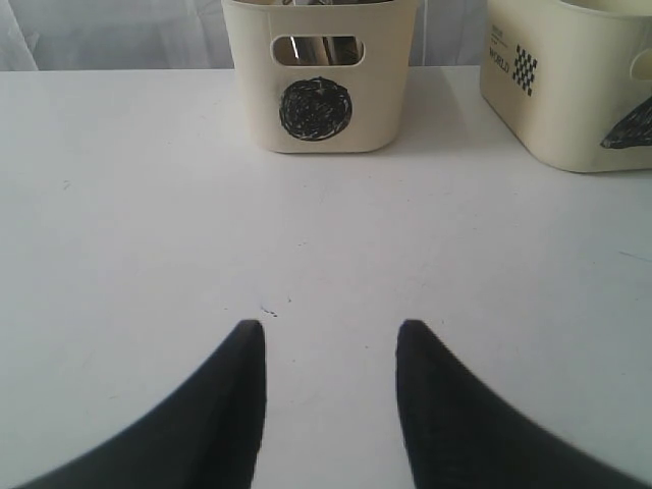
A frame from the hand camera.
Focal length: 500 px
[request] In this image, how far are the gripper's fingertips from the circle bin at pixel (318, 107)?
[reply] About 0.366 meters.
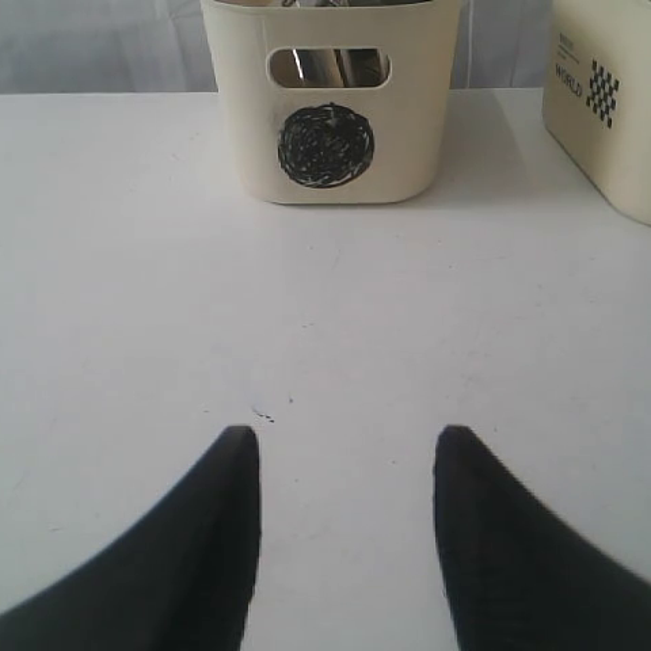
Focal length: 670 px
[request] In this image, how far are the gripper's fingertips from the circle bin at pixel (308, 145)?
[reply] About 0.368 meters.
